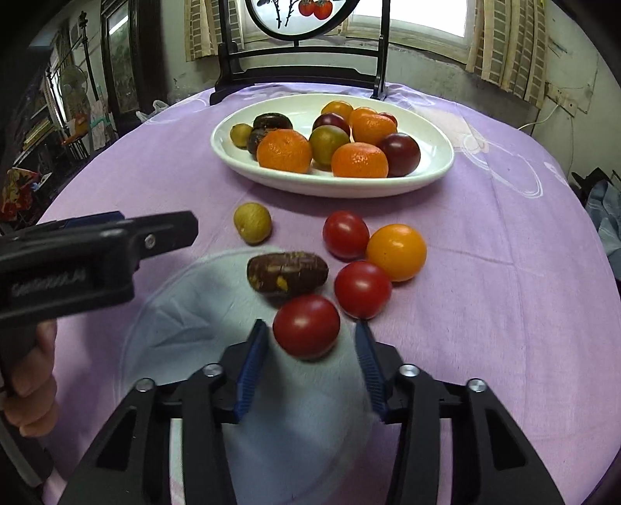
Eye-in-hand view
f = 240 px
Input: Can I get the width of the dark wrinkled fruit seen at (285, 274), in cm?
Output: Approx. 2.0 centimeters.
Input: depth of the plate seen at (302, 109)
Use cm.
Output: Approx. 28.8 centimeters.
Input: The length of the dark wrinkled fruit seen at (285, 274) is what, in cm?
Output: Approx. 4.0 centimeters.
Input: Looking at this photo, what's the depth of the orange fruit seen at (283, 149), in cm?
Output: Approx. 16.6 centimeters.
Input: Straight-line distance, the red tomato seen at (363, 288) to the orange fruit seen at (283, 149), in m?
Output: Approx. 0.120 meters.
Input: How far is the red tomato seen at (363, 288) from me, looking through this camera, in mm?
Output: Approx. 115 millimeters.
